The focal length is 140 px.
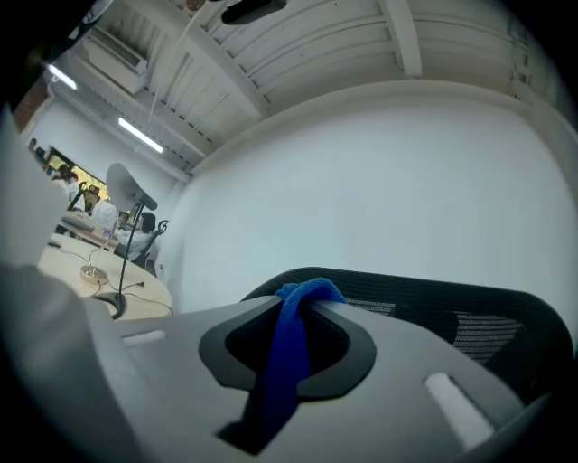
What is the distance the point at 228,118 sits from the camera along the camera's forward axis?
1.614 m

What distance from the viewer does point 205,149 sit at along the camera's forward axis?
2.131 metres

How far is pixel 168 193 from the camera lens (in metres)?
2.588

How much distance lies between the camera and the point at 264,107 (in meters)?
1.305

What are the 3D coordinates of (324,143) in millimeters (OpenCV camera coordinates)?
(221, -586, 811)

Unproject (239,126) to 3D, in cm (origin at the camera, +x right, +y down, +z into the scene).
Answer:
(-79.7, -160.2, 171.6)

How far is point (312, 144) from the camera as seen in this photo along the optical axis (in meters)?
0.867

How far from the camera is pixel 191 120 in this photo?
1.651 m

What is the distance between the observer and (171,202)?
2518 mm

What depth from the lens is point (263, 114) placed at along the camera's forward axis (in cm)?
132.6

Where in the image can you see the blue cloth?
(289, 354)

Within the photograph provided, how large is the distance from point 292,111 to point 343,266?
1.480 meters
